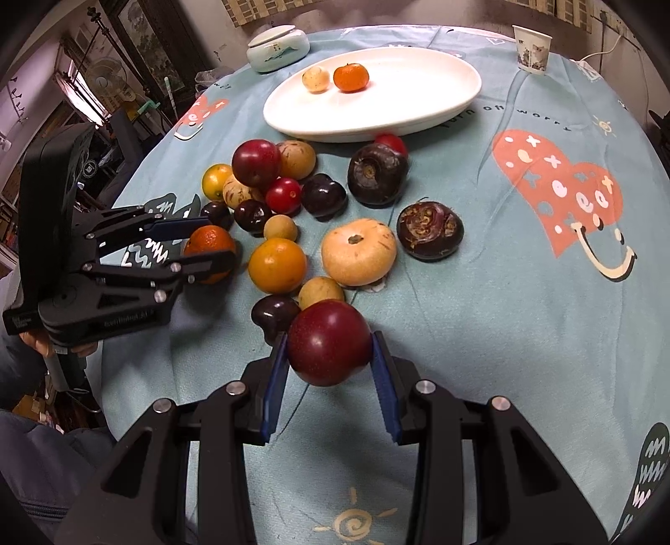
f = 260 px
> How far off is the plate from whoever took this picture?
Depth: 23.5 cm.
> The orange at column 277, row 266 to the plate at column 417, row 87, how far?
That's roughly 26.8 cm.
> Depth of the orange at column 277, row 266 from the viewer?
It's about 15.3 cm away.
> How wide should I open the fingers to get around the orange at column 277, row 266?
Looks like 3.7 cm.
